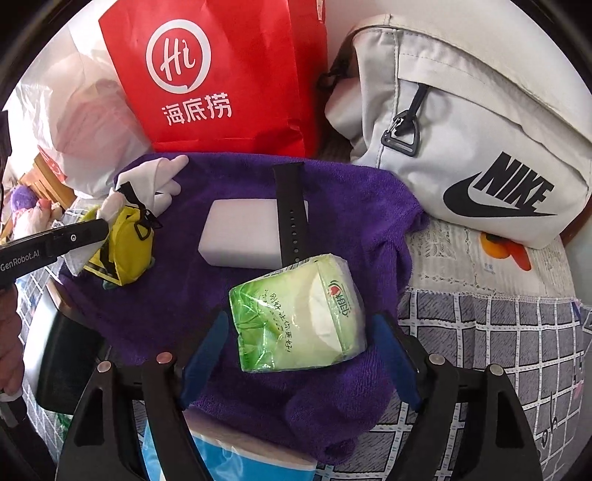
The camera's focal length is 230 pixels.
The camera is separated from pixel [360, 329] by 10.4 cm.
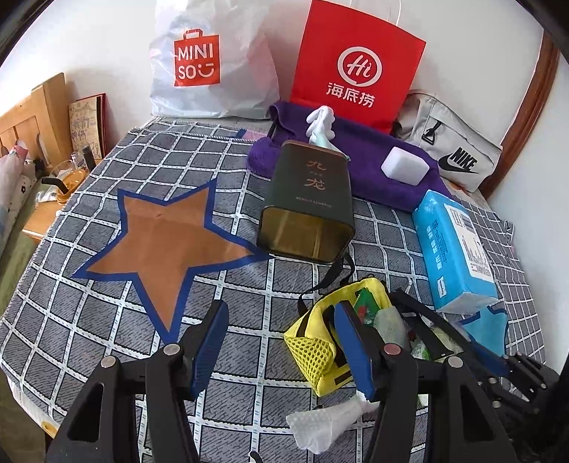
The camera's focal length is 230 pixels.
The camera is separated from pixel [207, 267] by 19.6 cm.
